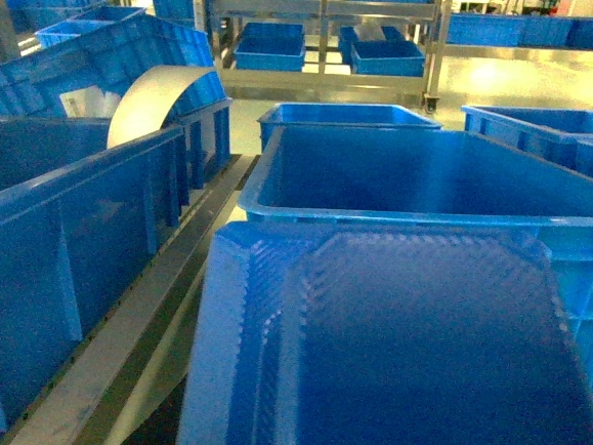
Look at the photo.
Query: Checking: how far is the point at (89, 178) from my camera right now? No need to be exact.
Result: 0.38 m
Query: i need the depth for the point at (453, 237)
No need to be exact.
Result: 0.08 m
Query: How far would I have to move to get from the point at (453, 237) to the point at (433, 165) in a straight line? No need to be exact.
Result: 0.64 m
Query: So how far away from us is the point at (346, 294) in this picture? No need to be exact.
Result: 0.07 m
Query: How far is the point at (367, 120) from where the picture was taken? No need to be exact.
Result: 1.09 m
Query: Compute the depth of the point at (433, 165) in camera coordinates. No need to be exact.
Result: 0.68 m
